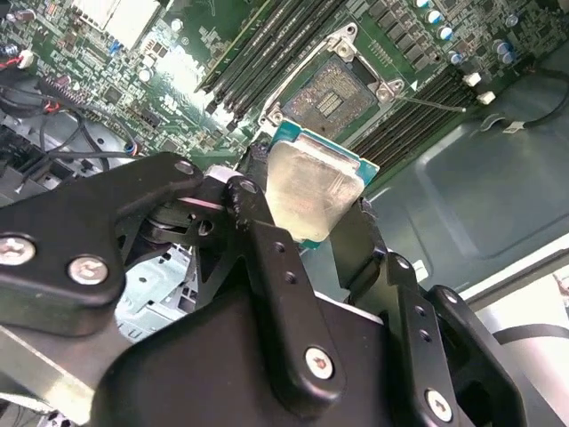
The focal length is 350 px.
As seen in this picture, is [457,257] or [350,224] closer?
[350,224]

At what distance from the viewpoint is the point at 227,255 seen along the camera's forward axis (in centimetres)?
9.8

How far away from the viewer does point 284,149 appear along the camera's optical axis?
5.34 inches

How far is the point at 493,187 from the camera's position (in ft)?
0.765

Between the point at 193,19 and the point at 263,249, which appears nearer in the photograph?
the point at 263,249

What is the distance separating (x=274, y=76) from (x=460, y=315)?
0.723 ft

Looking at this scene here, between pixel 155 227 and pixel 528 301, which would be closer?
pixel 155 227

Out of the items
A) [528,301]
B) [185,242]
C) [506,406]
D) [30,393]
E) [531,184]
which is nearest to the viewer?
[30,393]

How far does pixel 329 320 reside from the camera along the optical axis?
8.3cm

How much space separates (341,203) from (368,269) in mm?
35

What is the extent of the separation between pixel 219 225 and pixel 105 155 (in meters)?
0.231

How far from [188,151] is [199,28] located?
0.100m

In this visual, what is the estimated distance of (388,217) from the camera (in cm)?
29.4

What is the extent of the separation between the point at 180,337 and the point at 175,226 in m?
0.048

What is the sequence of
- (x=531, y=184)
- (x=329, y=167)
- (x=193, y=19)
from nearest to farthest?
(x=329, y=167), (x=531, y=184), (x=193, y=19)

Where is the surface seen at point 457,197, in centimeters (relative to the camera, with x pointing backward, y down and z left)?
(-25.2, -1.0, -12.5)

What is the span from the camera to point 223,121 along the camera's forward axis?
0.957ft

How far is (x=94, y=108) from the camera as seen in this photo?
0.932 feet

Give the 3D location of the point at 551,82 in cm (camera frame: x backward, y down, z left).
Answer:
(-24.0, -8.9, -18.5)

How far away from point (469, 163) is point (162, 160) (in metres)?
0.240

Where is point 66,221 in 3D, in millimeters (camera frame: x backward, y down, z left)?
(-67, 2, 41)

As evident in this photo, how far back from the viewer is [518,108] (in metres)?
0.252

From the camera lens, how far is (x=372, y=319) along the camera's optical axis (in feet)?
0.304
